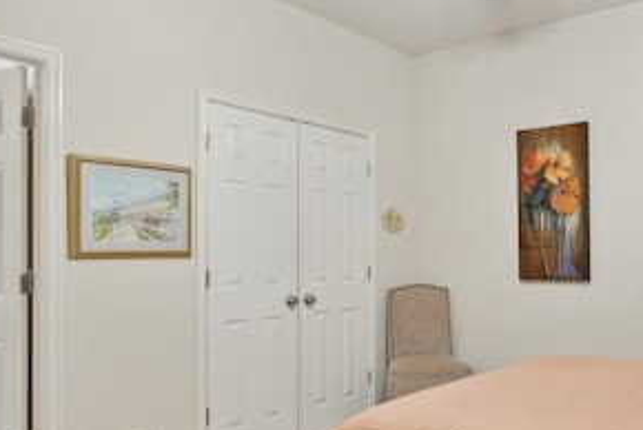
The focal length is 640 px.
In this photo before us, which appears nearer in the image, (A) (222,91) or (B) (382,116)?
(A) (222,91)

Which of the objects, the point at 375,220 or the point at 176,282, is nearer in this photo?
the point at 176,282

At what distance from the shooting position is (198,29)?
12.0ft

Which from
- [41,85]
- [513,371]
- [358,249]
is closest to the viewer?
[513,371]

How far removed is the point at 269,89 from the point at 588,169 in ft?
6.56

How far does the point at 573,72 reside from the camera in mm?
3920

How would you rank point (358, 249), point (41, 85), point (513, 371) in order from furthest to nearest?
point (358, 249) > point (41, 85) > point (513, 371)

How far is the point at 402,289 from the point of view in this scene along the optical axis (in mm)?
4595

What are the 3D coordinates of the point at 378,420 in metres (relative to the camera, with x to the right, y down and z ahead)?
(0.17, 0.59, 1.82)

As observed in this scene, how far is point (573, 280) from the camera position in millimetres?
3837

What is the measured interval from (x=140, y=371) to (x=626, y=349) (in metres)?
2.68

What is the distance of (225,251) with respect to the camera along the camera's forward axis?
12.3ft

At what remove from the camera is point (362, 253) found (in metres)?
4.51

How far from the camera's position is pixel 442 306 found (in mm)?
4559

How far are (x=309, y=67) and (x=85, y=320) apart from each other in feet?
6.57

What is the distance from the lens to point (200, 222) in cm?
364

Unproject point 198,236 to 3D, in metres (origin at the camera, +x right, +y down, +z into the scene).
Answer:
(-0.61, 0.12, 3.62)

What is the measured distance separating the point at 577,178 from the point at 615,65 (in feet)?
2.39

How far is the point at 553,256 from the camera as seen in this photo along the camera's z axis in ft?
12.9

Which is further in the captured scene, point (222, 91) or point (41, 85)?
point (222, 91)

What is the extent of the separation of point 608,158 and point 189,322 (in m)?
2.58

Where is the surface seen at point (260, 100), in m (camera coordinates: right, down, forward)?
(-0.32, -0.66, 3.94)

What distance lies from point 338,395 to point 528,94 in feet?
7.83
